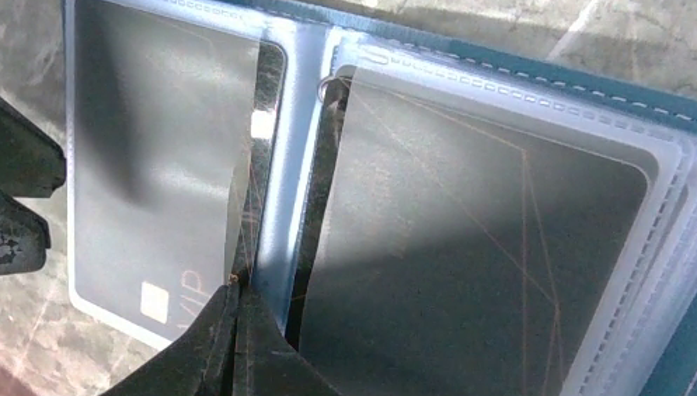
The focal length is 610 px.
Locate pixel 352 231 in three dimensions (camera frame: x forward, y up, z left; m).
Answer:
(0.115, -0.006, 0.000)

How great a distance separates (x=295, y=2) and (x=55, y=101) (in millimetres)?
90

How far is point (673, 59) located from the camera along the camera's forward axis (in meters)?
0.101

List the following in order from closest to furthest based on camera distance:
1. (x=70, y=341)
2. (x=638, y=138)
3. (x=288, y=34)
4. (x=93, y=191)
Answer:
(x=638, y=138) → (x=288, y=34) → (x=93, y=191) → (x=70, y=341)

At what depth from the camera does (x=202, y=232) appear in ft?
0.468

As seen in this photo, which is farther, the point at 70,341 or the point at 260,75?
the point at 70,341

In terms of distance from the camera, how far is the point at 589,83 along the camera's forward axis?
4.05 inches

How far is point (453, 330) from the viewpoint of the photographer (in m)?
0.109

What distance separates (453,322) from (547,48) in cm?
4.9

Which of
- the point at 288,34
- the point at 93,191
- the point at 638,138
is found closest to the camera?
the point at 638,138

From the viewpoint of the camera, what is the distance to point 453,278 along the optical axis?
10.7cm

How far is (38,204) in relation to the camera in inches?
7.39

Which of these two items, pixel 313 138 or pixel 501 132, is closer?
pixel 501 132

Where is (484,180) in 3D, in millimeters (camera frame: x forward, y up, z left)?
(101, 3, -21)

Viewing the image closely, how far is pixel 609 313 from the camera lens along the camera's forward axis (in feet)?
0.322

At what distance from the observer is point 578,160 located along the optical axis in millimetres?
94

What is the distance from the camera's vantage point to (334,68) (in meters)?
0.113

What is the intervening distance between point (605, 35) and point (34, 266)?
12.3 cm

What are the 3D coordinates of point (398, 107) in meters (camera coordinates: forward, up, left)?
(0.105, 0.015, -0.008)

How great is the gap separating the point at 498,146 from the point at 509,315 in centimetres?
2.8

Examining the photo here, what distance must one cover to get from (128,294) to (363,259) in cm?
7.9

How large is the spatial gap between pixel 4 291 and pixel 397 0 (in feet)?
0.602
